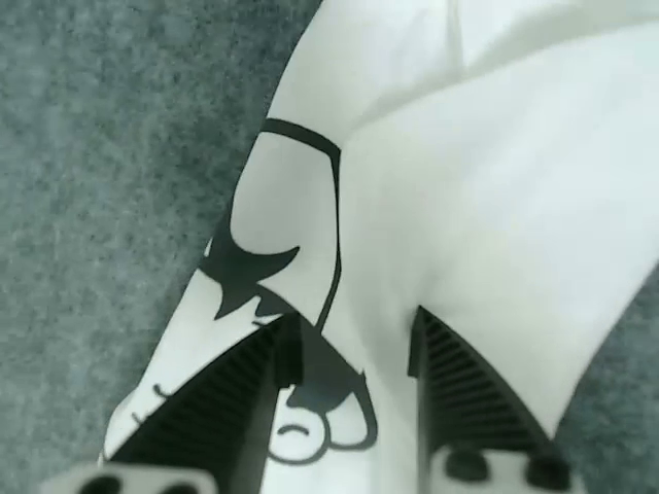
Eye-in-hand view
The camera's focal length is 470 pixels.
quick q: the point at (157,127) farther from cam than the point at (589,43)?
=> yep
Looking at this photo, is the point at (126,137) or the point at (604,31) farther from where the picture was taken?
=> the point at (126,137)
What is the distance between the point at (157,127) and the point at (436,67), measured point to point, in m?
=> 0.085 m
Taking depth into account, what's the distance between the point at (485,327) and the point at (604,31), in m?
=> 0.083 m
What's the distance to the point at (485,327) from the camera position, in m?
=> 0.129 m
